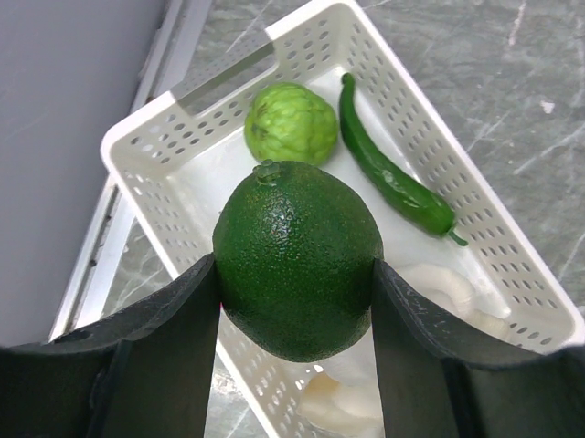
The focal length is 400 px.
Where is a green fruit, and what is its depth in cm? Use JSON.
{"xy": [297, 242], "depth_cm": 12.2}
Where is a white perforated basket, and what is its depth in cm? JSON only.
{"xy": [176, 157], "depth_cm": 32.9}
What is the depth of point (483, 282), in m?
0.332
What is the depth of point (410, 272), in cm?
27.4
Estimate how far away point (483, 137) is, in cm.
34.9
